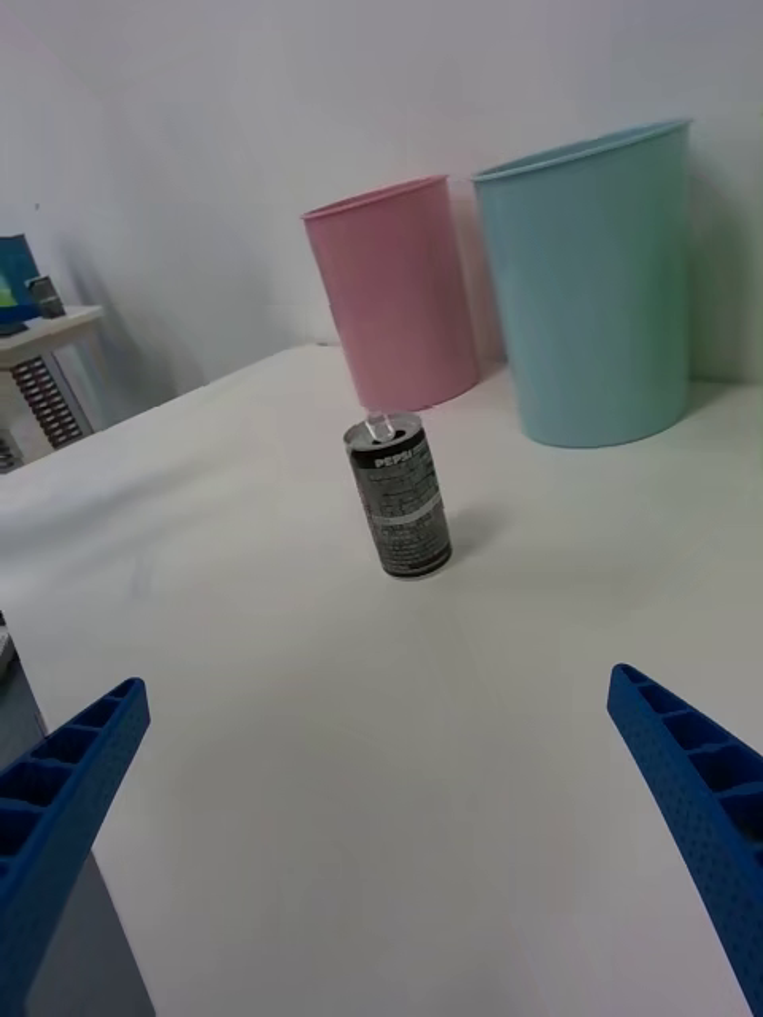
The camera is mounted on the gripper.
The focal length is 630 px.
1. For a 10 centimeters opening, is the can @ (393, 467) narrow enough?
yes
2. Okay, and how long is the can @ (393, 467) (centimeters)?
The physical length of the can @ (393, 467) comes to roughly 10.9 centimeters.
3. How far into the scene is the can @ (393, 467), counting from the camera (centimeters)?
The z-distance from the camera to the can @ (393, 467) is 38.5 centimeters.
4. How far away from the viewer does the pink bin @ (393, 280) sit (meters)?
The pink bin @ (393, 280) appears at a camera distance of 0.642 meters.
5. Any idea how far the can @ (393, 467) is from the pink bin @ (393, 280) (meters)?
The distance separating the can @ (393, 467) and the pink bin @ (393, 280) is roughly 0.333 meters.
